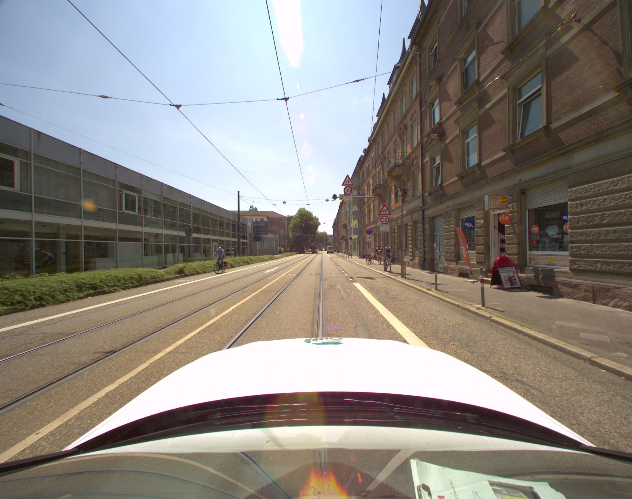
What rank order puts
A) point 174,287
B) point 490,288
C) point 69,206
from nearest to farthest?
point 490,288
point 174,287
point 69,206

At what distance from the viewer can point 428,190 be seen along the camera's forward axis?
14.4 m

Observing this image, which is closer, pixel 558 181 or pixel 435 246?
pixel 558 181

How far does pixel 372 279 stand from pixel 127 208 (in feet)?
59.4

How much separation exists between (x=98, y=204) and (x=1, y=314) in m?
10.6

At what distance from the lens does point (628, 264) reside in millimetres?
5097

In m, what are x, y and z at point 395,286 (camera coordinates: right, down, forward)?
(3.16, 1.60, 9.89)

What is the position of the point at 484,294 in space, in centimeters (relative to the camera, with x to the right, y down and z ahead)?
(514, 143, 743)

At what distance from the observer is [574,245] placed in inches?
243

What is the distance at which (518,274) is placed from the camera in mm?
7876

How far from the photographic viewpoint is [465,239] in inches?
398

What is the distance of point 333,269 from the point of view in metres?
18.1

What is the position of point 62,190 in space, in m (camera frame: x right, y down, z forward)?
(-13.39, -2.94, 12.27)

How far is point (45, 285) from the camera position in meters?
7.25

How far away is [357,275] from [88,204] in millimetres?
16138

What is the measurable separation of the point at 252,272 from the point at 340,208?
210ft

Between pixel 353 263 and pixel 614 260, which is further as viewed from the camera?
pixel 353 263

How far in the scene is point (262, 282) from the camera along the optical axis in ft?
36.7

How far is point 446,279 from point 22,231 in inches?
801

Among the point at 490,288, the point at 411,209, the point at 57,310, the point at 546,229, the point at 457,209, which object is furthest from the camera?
the point at 411,209

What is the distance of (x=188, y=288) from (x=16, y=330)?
487cm

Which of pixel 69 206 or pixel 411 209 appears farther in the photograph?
pixel 411 209

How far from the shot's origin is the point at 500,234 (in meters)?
9.65
